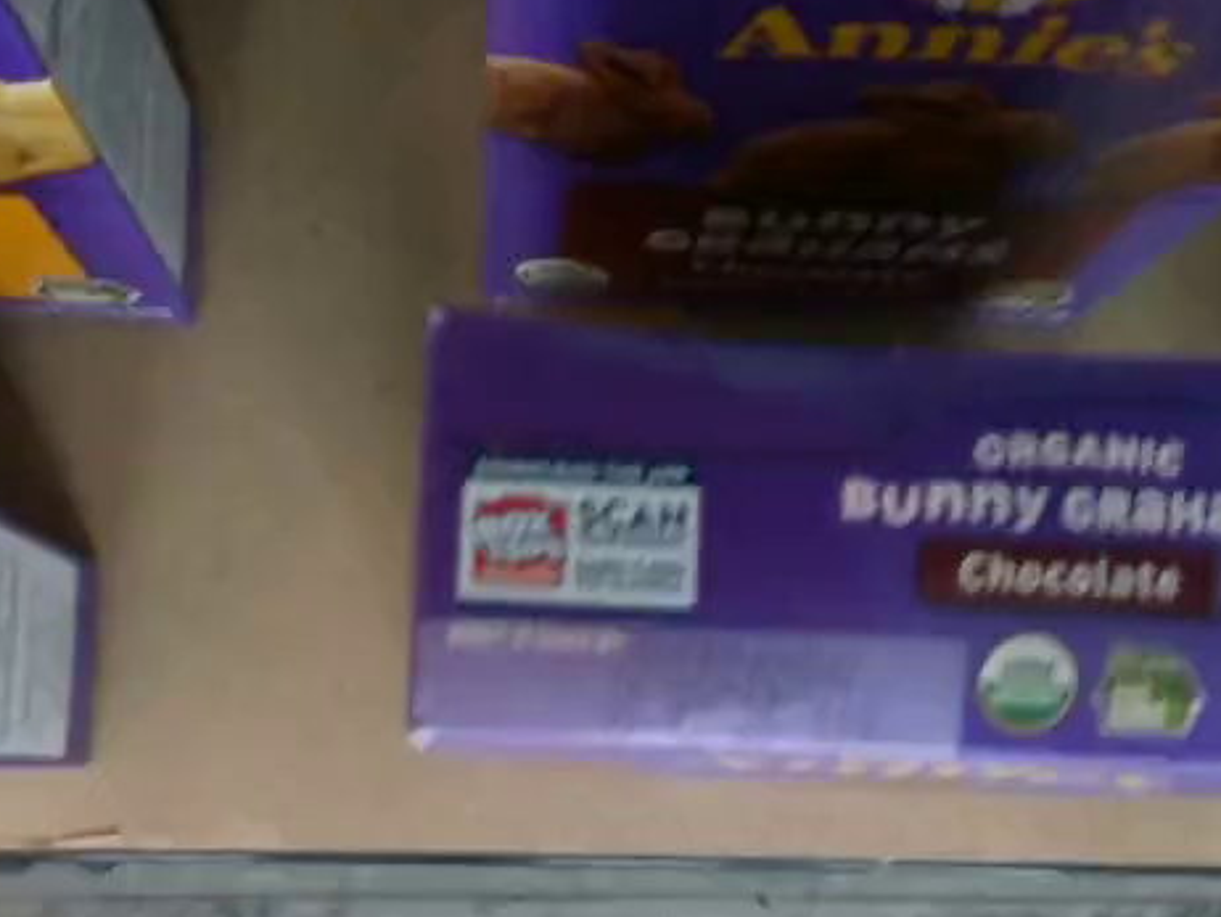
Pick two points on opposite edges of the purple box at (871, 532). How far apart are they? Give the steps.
True size ≈ 4.4 cm
Opposite edges: (857, 775), (883, 350)
Size in pixels = √((883 − 857)² + (775 − 350)²) = 426 px
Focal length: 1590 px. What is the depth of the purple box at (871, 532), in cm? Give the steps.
Distance = focal length × true size / size in pixels = 1590 × 4.4 / 426 = 16.4 cm
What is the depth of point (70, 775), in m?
0.363
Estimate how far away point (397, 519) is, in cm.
37.0
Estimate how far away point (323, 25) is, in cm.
38.4
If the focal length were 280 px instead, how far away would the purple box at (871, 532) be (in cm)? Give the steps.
Distance = focal length × true size / size in pixels = 280 × 4.4 / 426 = 2.9 cm
